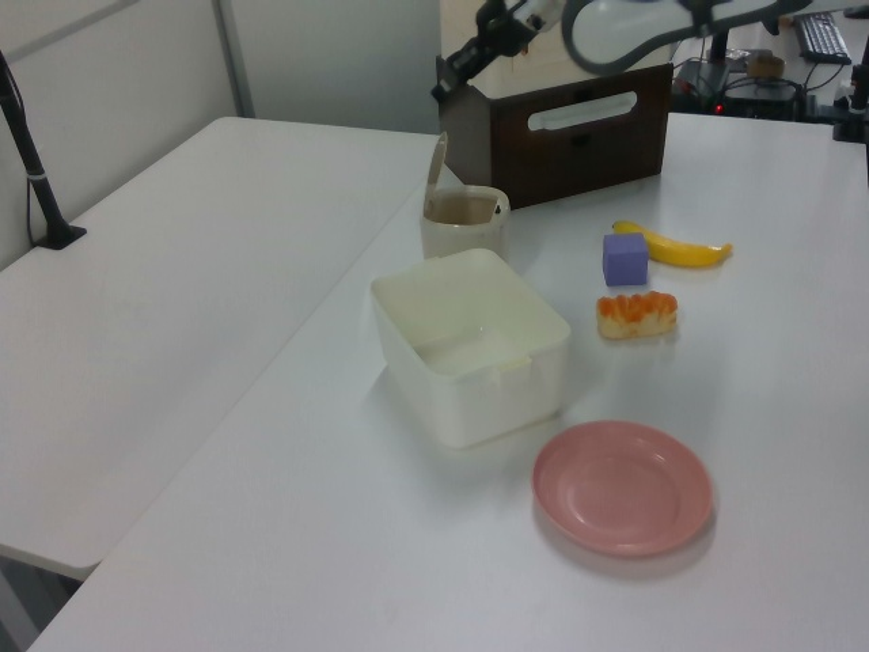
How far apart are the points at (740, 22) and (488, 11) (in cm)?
31.7
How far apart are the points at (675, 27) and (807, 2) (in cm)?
12.6
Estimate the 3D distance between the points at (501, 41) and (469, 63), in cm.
5.5
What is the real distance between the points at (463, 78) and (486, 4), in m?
0.103
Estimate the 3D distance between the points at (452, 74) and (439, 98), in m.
0.071
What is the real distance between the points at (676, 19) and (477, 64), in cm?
30.3
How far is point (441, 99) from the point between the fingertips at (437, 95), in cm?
1.3
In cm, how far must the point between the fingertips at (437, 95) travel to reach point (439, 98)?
1.7
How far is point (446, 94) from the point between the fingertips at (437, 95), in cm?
2.0
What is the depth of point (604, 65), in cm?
90.3
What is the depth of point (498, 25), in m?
1.019
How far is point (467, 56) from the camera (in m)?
1.054
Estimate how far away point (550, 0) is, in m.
0.973
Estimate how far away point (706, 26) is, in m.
0.851
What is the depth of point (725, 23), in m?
0.845
